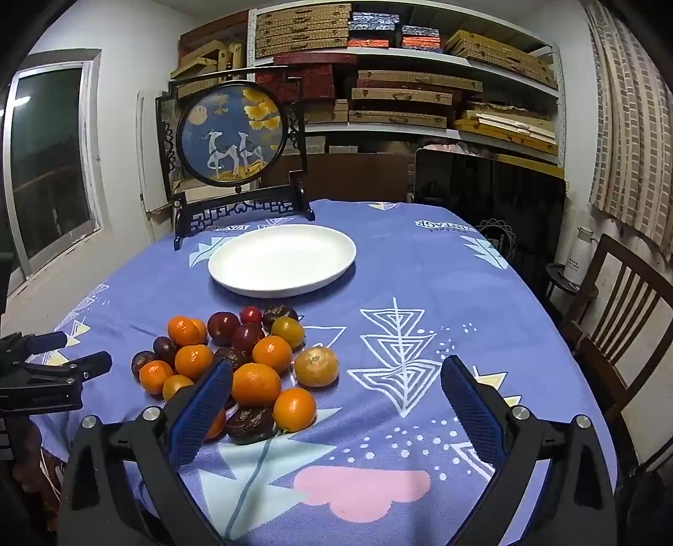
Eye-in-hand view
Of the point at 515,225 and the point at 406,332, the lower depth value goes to the point at 406,332.
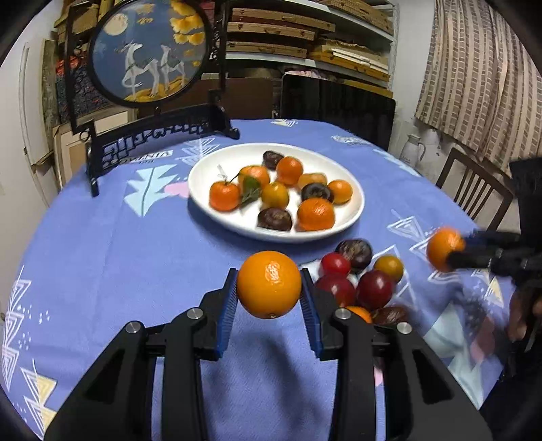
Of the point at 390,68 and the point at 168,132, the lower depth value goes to the point at 168,132.
